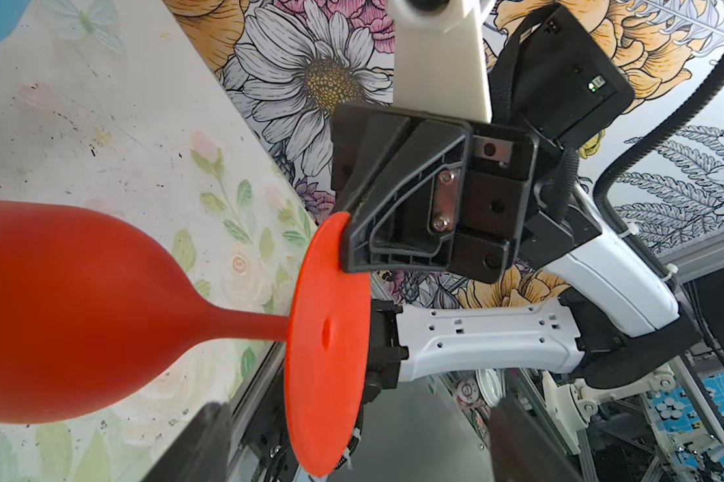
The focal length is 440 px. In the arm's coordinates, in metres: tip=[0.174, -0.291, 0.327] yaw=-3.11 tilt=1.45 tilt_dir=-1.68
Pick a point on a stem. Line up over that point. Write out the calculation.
Stem: at (245, 327)
Spot straight below the gripper: below the image
Offset right in the image: about 0.002 m
Offset up in the image: about 0.048 m
Image right, in the arm's axes = (cos(yaw), sin(yaw)) = (cos(-3.11), sin(-3.11)) = (-1.000, -0.032)
Image up, in the arm's axes = (-sin(yaw), cos(yaw)) = (0.032, -1.000)
Move = offset right * image right + offset up * image up = 0.002 * (-1.000, -0.032) + 0.048 * (0.032, -1.000) = (0.000, -0.048) m
Target = tip + move = (0.174, -0.291) + (0.000, -0.048) = (0.174, -0.339) m
Distance to move = sqrt(0.000^2 + (-0.048)^2) = 0.048 m
Already lined up (within 0.02 m)? 0.048 >= 0.02, so no
